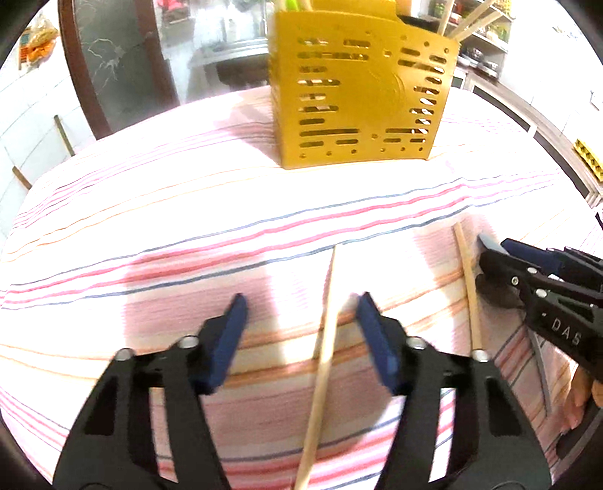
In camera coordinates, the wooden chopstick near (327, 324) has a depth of 116 millimeters.
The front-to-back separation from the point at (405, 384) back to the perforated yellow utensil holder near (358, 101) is 88 millimeters.
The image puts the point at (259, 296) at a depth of 126 millimeters.
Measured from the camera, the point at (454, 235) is 146 millimeters away.
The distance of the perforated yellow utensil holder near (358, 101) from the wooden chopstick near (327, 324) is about 154 millimeters.
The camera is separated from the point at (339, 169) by 186 millimeters.
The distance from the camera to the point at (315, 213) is 158 millimeters.
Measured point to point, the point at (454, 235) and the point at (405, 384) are 127 millimeters apart.
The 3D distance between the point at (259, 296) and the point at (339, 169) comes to 122 millimeters.
